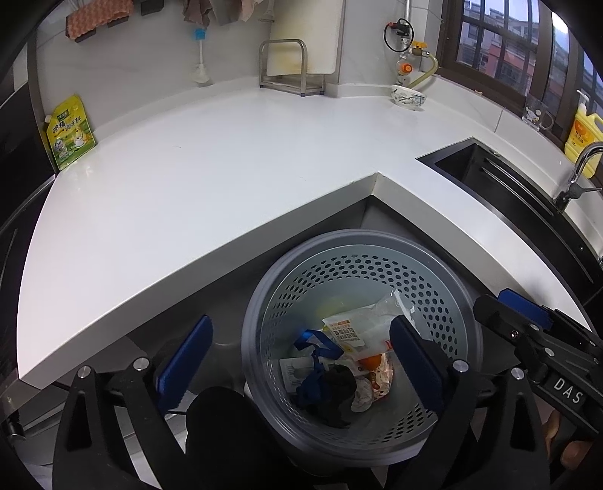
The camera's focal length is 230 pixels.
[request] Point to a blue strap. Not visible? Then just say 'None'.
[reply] (315, 345)
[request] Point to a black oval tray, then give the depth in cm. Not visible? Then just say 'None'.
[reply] None
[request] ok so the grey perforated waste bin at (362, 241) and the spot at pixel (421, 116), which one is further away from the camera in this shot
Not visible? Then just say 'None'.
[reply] the spot at pixel (421, 116)
